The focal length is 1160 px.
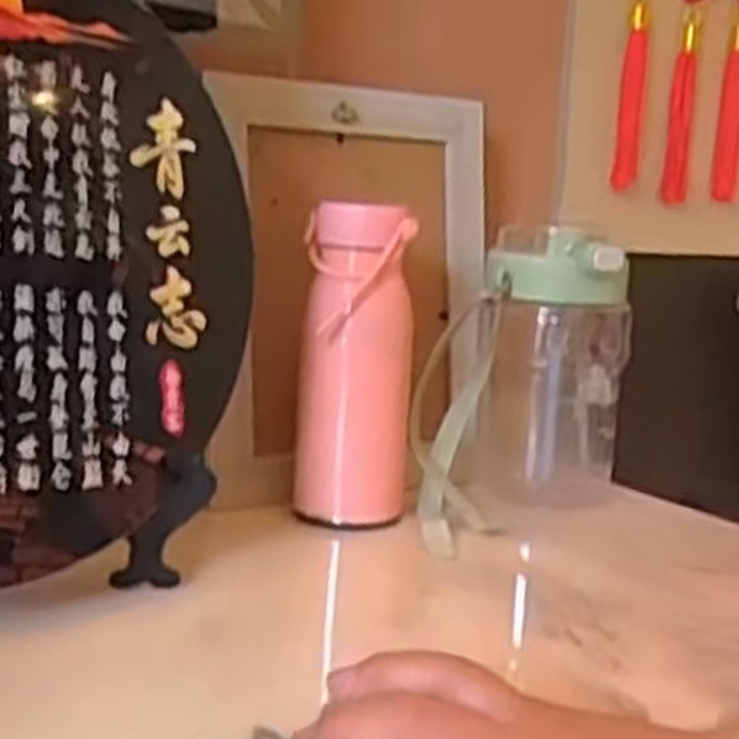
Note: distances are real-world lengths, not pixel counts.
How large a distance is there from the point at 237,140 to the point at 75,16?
0.601ft

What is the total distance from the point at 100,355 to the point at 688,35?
0.61 meters

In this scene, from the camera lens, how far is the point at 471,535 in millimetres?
656

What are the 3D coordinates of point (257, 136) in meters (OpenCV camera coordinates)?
(-0.067, -0.139, 0.689)

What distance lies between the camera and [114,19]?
0.53m

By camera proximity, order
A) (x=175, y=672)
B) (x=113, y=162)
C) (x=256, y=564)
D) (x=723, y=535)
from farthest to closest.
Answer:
(x=723, y=535) → (x=256, y=564) → (x=113, y=162) → (x=175, y=672)

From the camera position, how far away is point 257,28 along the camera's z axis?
70.3 cm

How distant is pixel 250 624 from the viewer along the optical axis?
52.1cm

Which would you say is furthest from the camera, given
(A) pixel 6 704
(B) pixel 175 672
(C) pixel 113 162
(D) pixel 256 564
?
(D) pixel 256 564

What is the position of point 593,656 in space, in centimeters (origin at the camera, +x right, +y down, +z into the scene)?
(9.7, 12.4, 50.2)

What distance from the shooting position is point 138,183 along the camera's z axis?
1.727ft

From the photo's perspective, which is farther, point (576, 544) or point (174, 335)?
point (576, 544)

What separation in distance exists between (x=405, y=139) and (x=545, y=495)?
24.5 centimetres

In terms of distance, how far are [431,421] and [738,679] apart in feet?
1.01

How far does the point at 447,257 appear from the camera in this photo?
777 millimetres

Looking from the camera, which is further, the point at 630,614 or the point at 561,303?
the point at 561,303

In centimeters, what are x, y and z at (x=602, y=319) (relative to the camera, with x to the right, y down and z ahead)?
(14.3, -3.1, 70.9)

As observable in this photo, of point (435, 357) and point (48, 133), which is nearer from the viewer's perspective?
point (48, 133)

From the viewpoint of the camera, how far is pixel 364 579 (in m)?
0.58

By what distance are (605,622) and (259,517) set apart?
8.47 inches

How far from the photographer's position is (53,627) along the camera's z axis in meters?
0.50

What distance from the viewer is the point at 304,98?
701 mm
